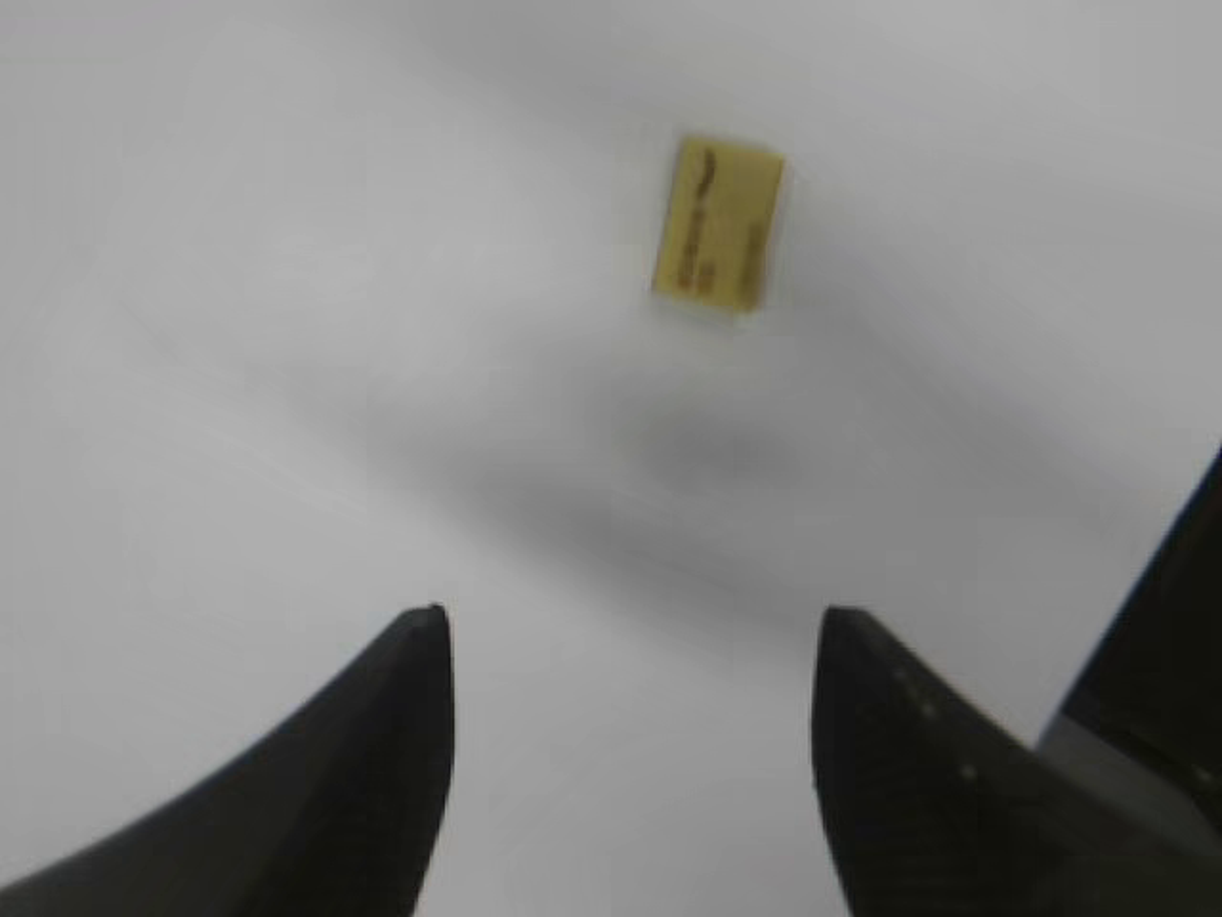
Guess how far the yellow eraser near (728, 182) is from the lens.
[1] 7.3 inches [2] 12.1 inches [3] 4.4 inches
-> [1] 7.3 inches
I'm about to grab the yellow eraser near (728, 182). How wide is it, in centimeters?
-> 2.0 centimeters
